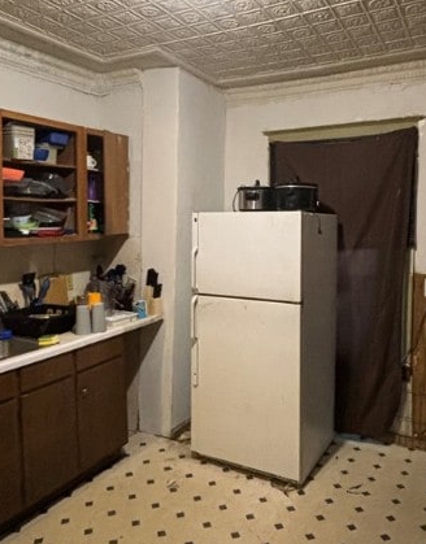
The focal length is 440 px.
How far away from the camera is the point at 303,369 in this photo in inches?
101

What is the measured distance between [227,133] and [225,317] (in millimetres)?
1650

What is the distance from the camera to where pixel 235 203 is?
3478 millimetres

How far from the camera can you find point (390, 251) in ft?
9.79

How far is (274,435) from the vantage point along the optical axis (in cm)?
266

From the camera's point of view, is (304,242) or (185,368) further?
(185,368)

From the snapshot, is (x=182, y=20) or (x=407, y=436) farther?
(x=407, y=436)

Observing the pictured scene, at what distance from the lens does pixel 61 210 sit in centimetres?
283

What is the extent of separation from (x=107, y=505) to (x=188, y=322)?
1224 millimetres

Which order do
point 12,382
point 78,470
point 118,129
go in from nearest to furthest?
point 12,382 < point 78,470 < point 118,129

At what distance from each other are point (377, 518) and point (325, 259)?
1.41 m

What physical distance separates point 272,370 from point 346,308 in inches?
34.9

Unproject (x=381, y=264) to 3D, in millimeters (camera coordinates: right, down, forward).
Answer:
(1179, -68, 3018)

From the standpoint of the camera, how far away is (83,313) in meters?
2.69

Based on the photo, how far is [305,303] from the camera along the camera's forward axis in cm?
252

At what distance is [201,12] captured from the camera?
2.18 metres

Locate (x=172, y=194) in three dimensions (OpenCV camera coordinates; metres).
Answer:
(-0.28, -0.56, 3.06)

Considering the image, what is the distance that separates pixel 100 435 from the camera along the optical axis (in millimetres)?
2805

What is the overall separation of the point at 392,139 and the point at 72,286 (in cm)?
248

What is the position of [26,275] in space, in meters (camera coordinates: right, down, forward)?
(-1.17, 0.01, 2.85)

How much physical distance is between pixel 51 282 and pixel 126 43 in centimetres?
162

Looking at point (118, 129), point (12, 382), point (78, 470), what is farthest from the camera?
point (118, 129)

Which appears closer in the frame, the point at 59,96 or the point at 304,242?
the point at 304,242
